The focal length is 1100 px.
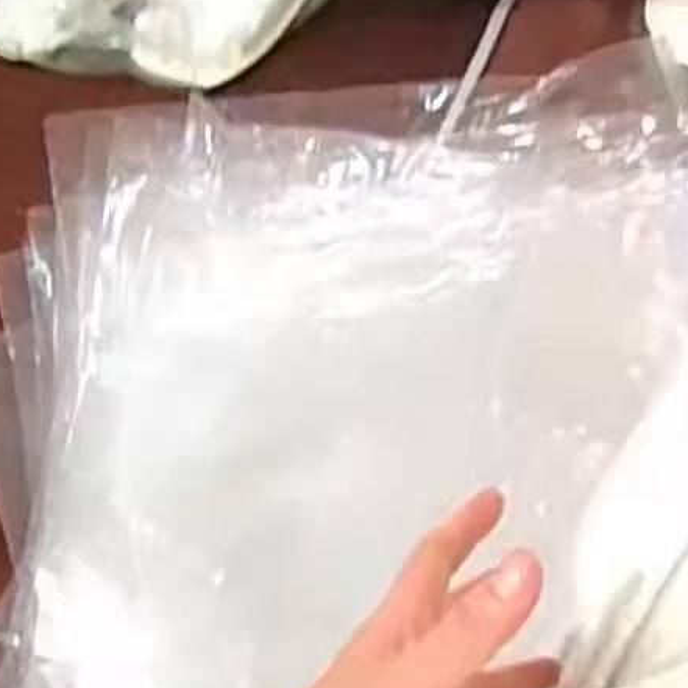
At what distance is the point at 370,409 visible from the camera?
55.8cm

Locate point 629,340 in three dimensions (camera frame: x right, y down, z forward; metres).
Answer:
(0.146, -0.002, 0.569)

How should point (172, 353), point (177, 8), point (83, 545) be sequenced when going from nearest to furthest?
point (83, 545) < point (172, 353) < point (177, 8)

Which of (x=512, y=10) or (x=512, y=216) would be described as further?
(x=512, y=10)

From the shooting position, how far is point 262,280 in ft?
1.909

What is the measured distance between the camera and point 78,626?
0.506 m

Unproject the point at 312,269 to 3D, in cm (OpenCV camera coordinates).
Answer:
(-1.7, -4.0, 58.3)

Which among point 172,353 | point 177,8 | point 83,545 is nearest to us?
point 83,545

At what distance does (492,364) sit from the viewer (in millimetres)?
570

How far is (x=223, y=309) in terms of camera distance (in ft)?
1.897

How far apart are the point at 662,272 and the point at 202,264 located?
243 mm

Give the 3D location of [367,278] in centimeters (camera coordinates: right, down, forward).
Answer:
(1.2, -3.5, 58.3)

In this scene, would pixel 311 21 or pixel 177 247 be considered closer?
pixel 177 247

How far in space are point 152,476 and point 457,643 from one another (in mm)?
246

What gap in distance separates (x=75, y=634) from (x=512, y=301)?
0.276 metres

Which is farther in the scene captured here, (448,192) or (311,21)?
(311,21)

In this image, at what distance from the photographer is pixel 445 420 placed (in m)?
0.559

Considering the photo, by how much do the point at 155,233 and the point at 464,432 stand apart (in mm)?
194

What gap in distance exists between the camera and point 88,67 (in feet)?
2.531

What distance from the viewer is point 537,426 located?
0.557 m

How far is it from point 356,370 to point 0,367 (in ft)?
0.687

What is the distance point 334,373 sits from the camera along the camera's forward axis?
1.854 ft

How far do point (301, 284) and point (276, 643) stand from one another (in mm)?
184
